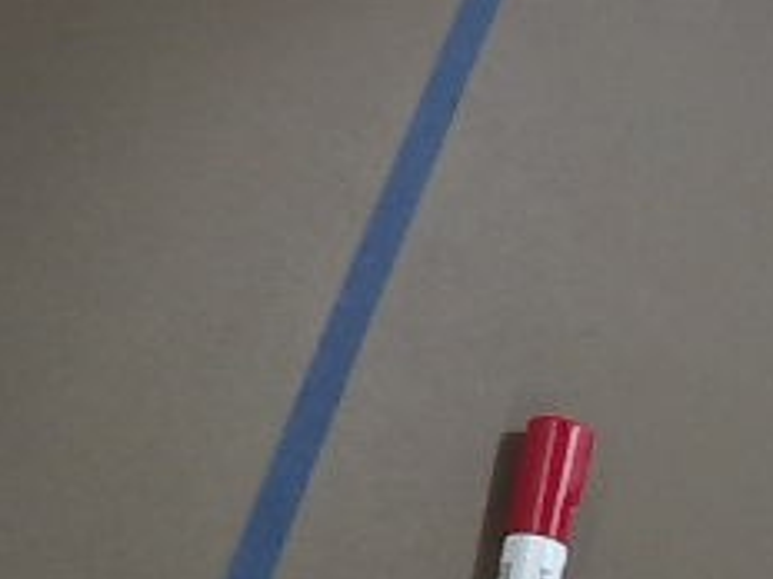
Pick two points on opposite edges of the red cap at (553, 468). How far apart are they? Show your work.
Physical size ≈ 3.0 cm
Opposite edges: (539, 535), (565, 418)
Size in the image = √((565 - 539)² + (535 - 418)²) = 120 px
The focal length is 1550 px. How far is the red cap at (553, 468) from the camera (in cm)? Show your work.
Distance = focal length × physical size / size in the image = 1550 × 3.0 / 120 = 38.8 cm
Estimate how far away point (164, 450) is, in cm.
33.0
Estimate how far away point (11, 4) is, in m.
0.338
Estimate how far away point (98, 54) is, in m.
0.346
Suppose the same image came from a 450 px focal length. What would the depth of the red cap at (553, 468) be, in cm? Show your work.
Distance = focal length × physical size / size in the image = 450 × 3.0 / 120 = 11.2 cm
